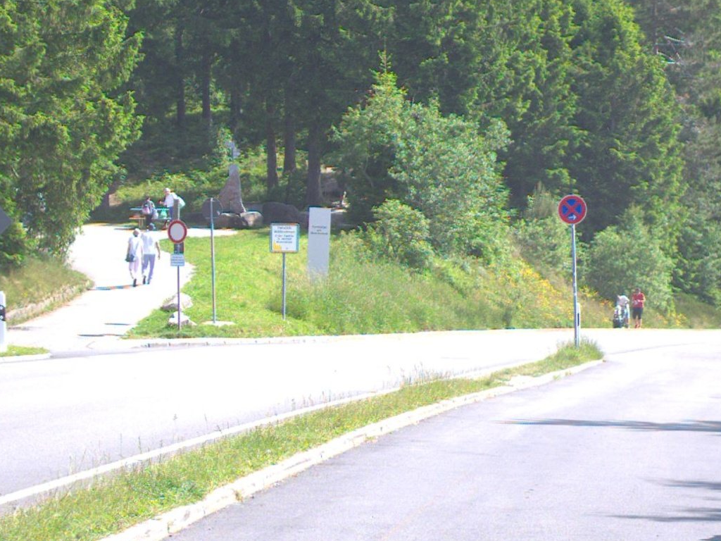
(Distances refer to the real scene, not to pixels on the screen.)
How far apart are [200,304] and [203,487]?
4835 centimetres

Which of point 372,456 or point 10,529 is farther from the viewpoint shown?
point 372,456

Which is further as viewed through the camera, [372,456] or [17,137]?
[17,137]

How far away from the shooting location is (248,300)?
218ft

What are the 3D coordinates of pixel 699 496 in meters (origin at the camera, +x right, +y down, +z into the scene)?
(2.35, 1.56, 16.73)

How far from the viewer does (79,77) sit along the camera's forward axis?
5955 centimetres

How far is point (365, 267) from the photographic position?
79.5 m

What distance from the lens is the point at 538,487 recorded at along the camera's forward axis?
1725cm

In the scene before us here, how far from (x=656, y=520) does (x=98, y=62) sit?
46736 mm

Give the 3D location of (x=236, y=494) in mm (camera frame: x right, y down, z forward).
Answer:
(-789, 1421, 15364)

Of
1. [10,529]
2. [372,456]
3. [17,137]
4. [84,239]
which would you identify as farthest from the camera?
[84,239]

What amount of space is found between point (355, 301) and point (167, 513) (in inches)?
2252

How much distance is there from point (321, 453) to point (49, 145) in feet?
133

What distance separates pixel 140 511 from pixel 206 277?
58408 mm

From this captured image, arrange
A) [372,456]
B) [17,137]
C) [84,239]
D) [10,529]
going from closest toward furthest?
[10,529] < [372,456] < [17,137] < [84,239]

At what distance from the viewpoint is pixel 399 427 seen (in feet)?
74.0

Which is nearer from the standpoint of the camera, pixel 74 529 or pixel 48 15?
pixel 74 529

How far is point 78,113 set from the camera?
194 feet

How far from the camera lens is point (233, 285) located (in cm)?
7040

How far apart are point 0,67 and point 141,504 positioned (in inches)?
1738

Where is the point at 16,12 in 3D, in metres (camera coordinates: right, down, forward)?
(-8.10, -6.04, 56.89)

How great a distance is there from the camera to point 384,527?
14346 millimetres

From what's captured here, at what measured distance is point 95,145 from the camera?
58483 millimetres
